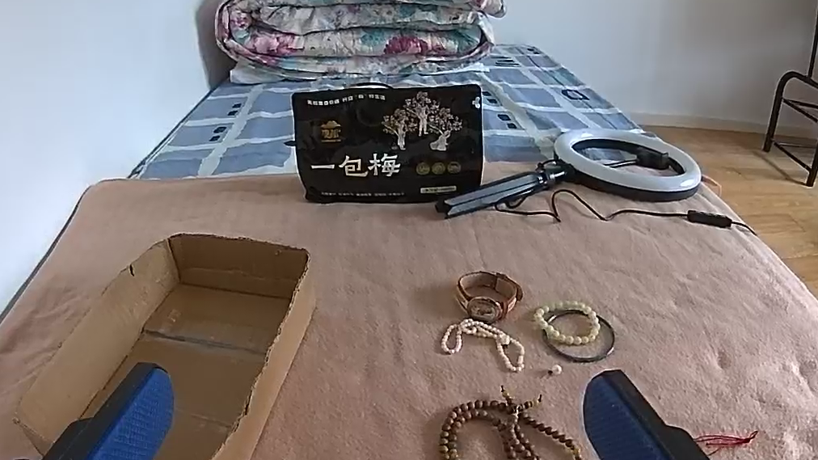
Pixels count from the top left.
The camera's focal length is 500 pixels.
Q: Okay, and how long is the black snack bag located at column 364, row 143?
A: Around 236 mm long.
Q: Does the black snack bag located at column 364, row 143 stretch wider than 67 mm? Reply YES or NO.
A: YES.
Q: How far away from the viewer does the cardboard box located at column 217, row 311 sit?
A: It's about 469 mm away.
